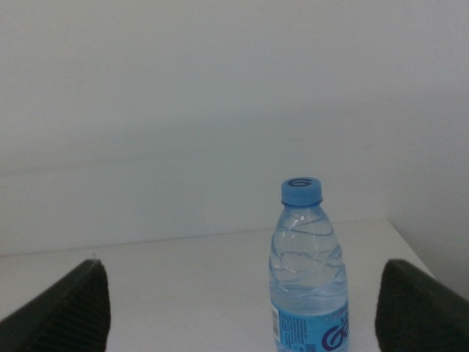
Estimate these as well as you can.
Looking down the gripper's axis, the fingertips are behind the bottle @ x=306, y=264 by 20.6 cm.
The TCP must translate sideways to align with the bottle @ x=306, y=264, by 6.2 cm right.
